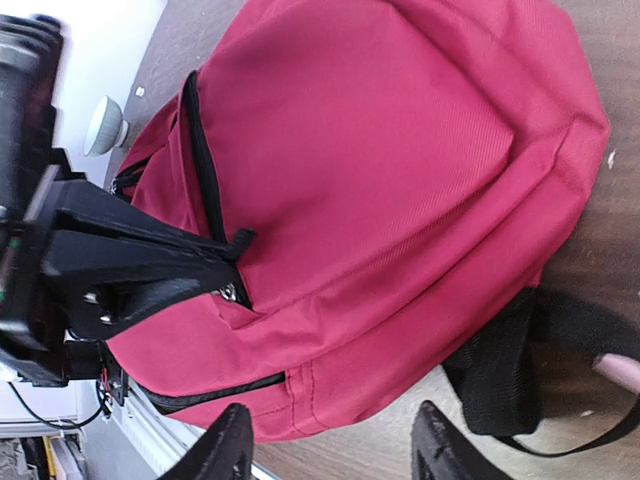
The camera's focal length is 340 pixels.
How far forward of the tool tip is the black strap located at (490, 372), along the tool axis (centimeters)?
2.1 centimeters from the fingertips.
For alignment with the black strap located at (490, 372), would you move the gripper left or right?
Right!
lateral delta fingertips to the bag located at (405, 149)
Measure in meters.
From here, 0.035 meters right.
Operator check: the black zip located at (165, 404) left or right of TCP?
Should be left.
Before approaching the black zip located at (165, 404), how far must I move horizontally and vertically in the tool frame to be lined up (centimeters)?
Shift 11.6 centimeters left and 10.4 centimeters down.
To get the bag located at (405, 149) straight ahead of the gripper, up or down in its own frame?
It's up.
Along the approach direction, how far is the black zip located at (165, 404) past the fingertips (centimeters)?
Roughly 7.6 centimeters ahead of the tips.
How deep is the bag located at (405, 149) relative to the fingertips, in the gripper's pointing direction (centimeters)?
Around 9.0 centimeters forward.
